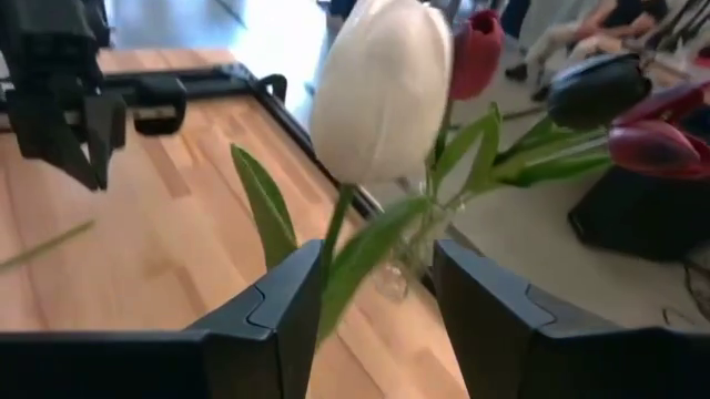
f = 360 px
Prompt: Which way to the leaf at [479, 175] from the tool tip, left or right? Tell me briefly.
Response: Measured against the claw, the leaf at [479, 175] lies right.

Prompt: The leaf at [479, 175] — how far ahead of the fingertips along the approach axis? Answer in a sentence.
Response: To be level with the leaf at [479, 175], the gripper must still advance 162 millimetres.

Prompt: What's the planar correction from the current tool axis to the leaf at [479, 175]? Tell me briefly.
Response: Shift 84 millimetres right and 24 millimetres down.

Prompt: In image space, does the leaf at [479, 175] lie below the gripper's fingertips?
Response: No.

